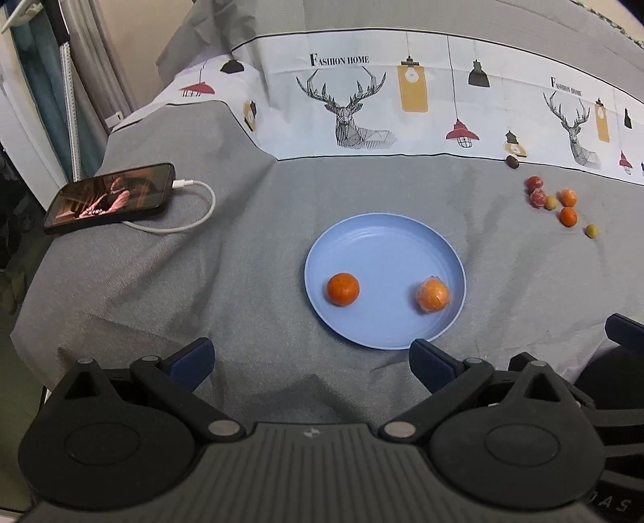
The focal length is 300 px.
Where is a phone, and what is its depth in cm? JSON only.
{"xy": [131, 195], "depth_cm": 26.5}
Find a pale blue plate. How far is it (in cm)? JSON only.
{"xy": [392, 253], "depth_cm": 39.8}
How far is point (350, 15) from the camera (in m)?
0.47
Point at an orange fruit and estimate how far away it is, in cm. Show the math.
Location: (343, 287)
Opposite edges: (343, 272), (343, 306)
Apparent span = 306 - 272 = 34 px
Physical span: about 3.9 cm
Depth = focal length * physical span / apparent span = 300 * 3.9 / 34 = 34.4 cm
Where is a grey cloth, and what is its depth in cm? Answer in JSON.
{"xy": [115, 295], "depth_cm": 20.3}
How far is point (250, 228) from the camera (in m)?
0.44
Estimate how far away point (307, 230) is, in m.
0.44
